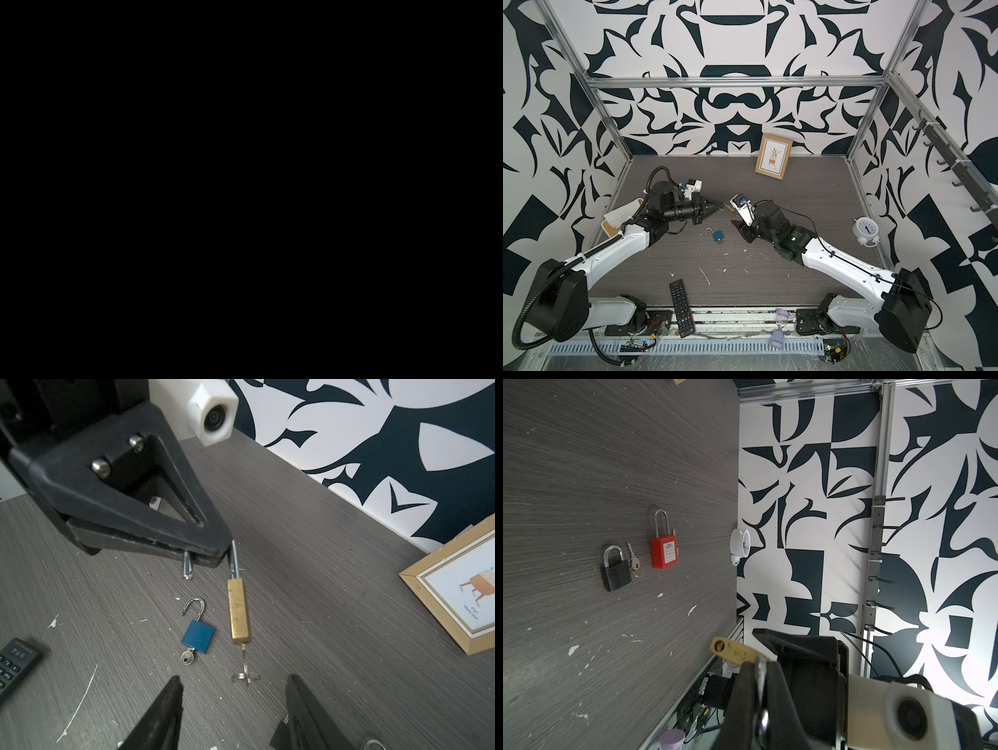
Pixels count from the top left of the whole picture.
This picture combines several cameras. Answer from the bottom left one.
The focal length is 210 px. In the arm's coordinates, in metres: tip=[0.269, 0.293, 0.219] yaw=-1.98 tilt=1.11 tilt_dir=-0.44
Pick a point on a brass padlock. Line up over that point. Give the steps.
Brass padlock: at (239, 609)
Where the gripper would land: (226, 717)
Error right in the picture ≈ 0.001 m
Error up in the picture ≈ 0.027 m
Picture right, in the arm's axes = (cos(yaw), sin(yaw)) = (cos(-1.98), sin(-1.98)) = (-0.398, -0.917)
Picture up, in the arm's axes = (-sin(yaw), cos(yaw)) = (0.917, -0.398)
Move = error right * picture right + error up * picture up = 0.001 * (-0.398, -0.917) + 0.027 * (0.917, -0.398) = (0.024, -0.012) m
Target = tip + move = (0.269, 0.293) + (0.024, -0.012) = (0.293, 0.281) m
Length of the move = sqrt(0.024^2 + (-0.012)^2) = 0.027 m
Lined up before moving (within 0.02 m)? 0.027 >= 0.02, so no
